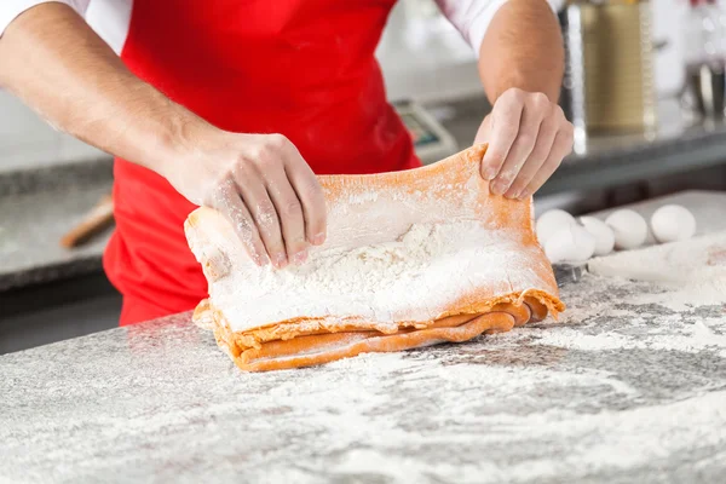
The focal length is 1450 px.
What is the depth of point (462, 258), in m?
1.113
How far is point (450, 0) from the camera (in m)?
1.464
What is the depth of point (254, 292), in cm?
106.8
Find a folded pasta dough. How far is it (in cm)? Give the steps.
Position in the image: (381, 272)
Endpoints: (196, 309), (537, 243)
Apparent span = sqrt((537 - 196)**2 + (309 - 243)**2) = 347 px
Real span ~ 26.0 cm
Depth = focal length * real span / apparent span = 1450 * 26.0 / 347 = 108.6 cm
